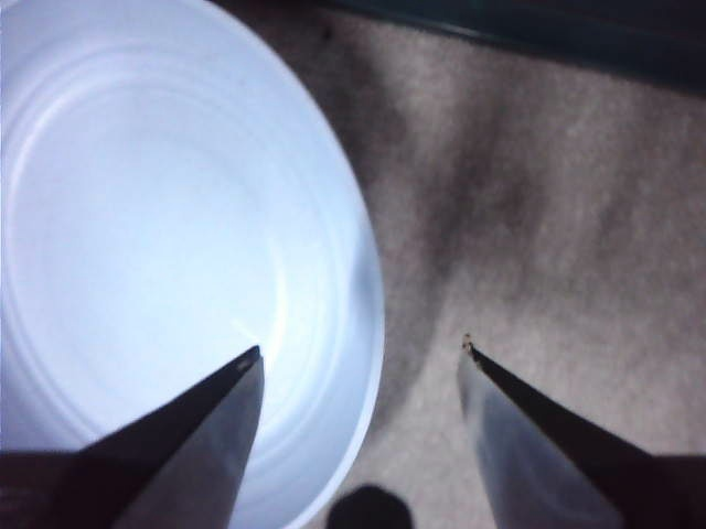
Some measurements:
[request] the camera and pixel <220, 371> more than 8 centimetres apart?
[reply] Yes.
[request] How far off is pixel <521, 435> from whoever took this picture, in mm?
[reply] The camera is 94 millimetres from pixel <521, 435>.
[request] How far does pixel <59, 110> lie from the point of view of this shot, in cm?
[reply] Somewhere near 18.5 centimetres.
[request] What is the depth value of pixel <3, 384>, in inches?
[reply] Depth: 8.5 inches.
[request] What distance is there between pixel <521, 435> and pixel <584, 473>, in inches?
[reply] Around 0.8 inches.
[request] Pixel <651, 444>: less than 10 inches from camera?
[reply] Yes.
